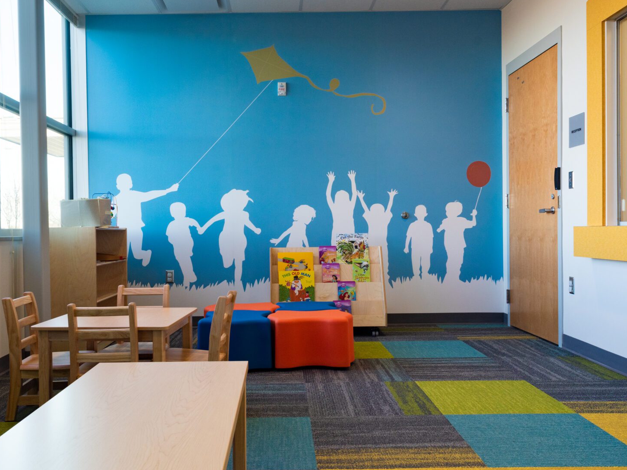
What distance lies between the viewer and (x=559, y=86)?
484 cm

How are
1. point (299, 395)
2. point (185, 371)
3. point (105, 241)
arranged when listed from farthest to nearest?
point (105, 241) → point (299, 395) → point (185, 371)

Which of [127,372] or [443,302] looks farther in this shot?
[443,302]

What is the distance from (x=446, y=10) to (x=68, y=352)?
5.00 meters

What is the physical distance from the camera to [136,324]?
2743 millimetres

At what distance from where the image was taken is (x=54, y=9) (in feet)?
17.4

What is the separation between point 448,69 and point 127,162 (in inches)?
140

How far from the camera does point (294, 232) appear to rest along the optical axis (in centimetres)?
600

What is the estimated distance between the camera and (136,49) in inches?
231

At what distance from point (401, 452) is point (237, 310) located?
2.26m

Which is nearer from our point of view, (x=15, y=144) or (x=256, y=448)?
(x=256, y=448)

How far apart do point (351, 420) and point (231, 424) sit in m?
1.74

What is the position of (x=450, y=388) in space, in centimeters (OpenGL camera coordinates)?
(87, -98, -369)

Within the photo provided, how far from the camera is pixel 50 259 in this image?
4454 mm

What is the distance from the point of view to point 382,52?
19.7ft

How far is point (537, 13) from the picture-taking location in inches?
207

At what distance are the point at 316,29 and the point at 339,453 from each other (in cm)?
464

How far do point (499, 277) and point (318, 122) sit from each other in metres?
2.51

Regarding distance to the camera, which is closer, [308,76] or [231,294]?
[231,294]

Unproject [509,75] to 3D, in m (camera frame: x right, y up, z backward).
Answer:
(1.99, 1.63, -5.88)

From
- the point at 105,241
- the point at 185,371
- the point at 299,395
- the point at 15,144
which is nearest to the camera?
the point at 185,371

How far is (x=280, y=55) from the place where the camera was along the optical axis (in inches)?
235

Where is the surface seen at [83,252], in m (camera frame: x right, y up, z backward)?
(-1.90, -0.14, -4.58)
